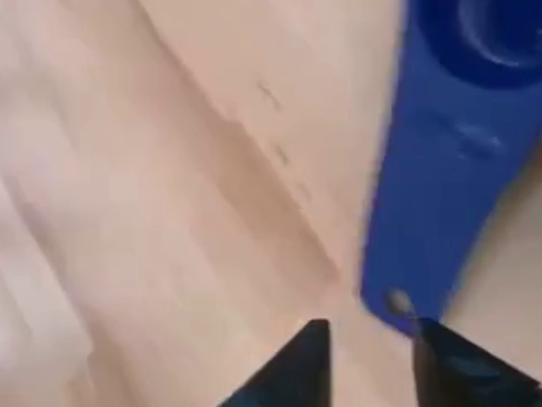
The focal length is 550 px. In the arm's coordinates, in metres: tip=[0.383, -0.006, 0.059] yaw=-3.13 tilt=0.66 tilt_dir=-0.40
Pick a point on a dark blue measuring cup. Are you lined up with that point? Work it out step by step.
Dark blue measuring cup: at (519, 5)
Where the gripper would land if it went straight down: (484, 293)
Error right in the image ≈ 0.010 m
Error up in the image ≈ 0.076 m
Image right, in the arm's axes = (cos(yaw), sin(yaw)) = (cos(-3.13), sin(-3.13)) = (-1.000, -0.012)
Image up, in the arm's axes = (-sin(yaw), cos(yaw)) = (0.012, -1.000)
Move = error right × image right + error up × image up = 0.010 × (-1.000, -0.012) + 0.076 × (0.012, -1.000) = (-0.009, -0.076) m
Target = tip + move = (0.383, -0.006) + (-0.009, -0.076) = (0.374, -0.082) m
Distance to move = √((-0.009)² + (-0.076)²) = 0.077 m
Lined up (within 0.02 m)? 0.077 ≥ 0.02, so no
